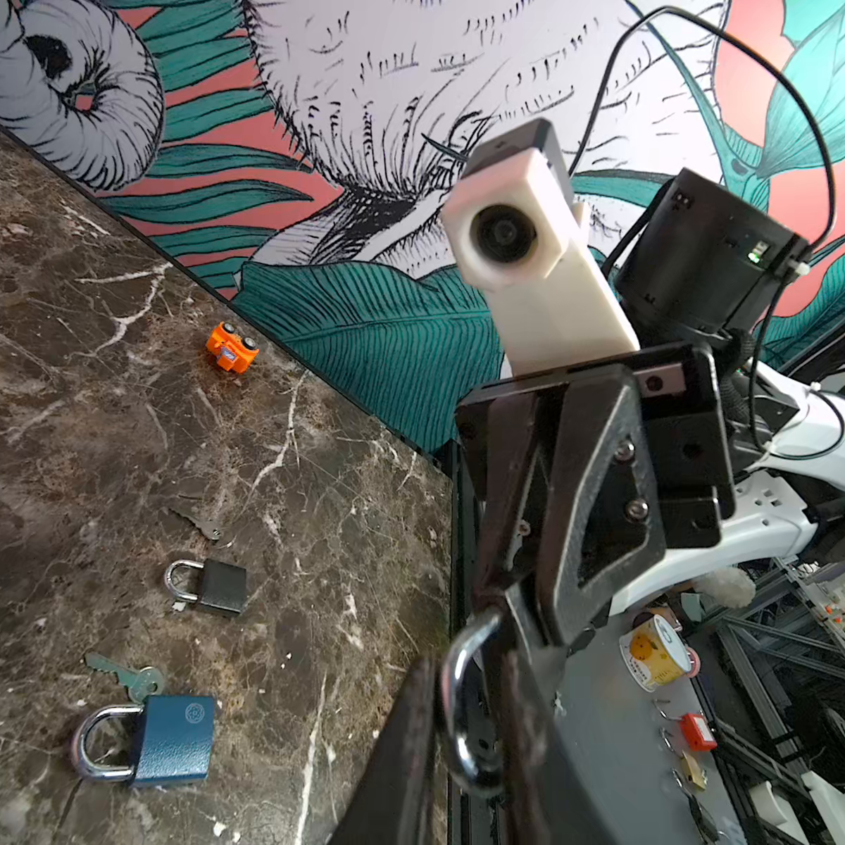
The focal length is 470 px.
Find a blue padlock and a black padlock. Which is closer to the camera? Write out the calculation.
Blue padlock: pixel (176, 731), depth ≈ 24.7 cm
Black padlock: pixel (222, 591), depth ≈ 31.3 cm
Depths: 24.7 < 31.3
Closer to the camera: blue padlock
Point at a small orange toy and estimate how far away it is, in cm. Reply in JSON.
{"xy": [232, 347], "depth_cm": 45.9}
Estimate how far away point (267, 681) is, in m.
0.309
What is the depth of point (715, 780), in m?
0.635
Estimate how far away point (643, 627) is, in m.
0.676
